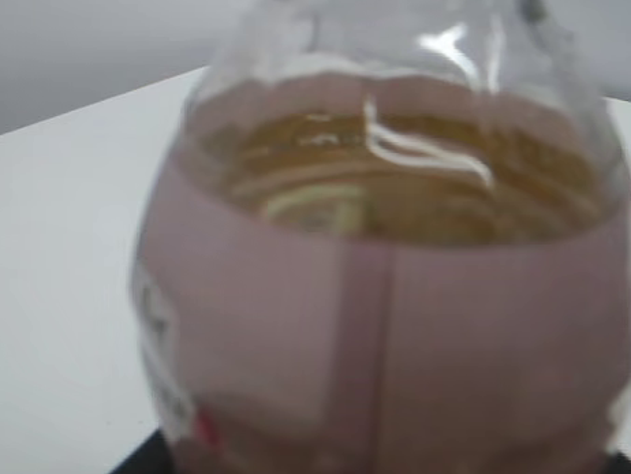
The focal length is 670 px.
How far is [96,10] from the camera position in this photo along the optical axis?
0.497 m

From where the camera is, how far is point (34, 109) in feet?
1.642

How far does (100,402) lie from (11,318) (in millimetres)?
65

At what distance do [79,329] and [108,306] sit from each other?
0.059 feet

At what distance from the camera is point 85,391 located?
0.262 m

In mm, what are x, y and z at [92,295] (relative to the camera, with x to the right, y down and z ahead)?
(-100, 27, 310)

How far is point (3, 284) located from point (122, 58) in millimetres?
269

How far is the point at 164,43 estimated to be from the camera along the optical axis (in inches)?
21.52

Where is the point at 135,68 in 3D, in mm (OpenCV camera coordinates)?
(-140, -132, 541)

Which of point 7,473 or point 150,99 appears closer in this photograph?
point 7,473

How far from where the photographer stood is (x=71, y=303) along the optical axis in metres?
0.304

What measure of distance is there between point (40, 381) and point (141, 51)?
1.111 ft

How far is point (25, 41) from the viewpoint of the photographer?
0.476m

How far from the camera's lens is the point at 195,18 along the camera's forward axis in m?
0.555

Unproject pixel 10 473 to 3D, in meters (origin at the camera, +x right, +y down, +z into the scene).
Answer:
(-0.102, 0.079, 0.232)

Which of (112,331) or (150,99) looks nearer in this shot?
(112,331)

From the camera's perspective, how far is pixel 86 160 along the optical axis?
41.3 cm

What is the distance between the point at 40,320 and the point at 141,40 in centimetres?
30.4

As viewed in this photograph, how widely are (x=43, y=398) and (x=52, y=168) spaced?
0.179m

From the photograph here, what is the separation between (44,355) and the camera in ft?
0.909
